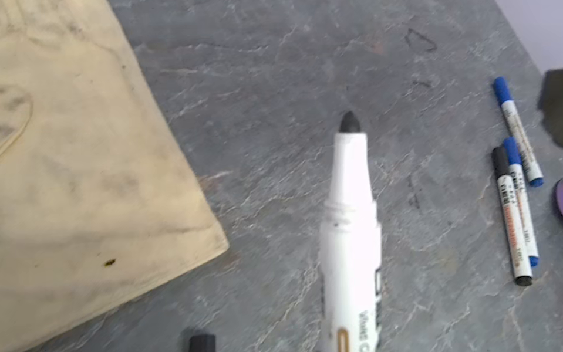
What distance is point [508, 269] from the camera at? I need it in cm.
About 33.3 centimetres from the camera.
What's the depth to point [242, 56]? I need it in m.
It's 0.324 metres away.
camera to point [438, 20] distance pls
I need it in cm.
47.1 centimetres or so.
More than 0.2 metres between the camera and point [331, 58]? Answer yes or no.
yes
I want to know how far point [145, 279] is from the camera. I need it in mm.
About 223 millimetres.
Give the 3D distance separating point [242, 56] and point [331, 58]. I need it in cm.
Just about 8.7 centimetres.
